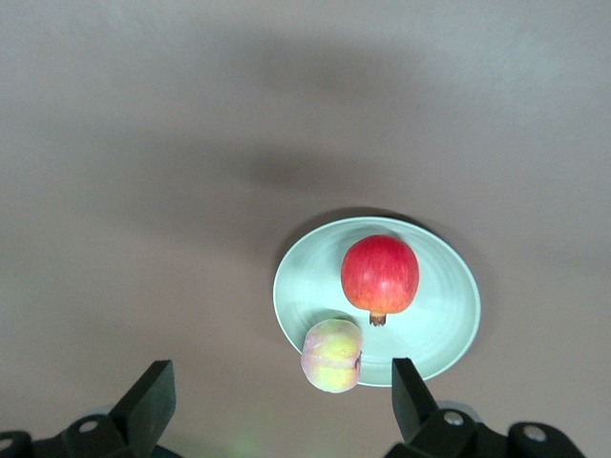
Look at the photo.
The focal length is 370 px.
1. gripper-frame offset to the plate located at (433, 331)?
15.7cm to the right; 8.5cm down; 24.6cm forward.
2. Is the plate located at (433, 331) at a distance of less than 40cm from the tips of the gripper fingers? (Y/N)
Y.
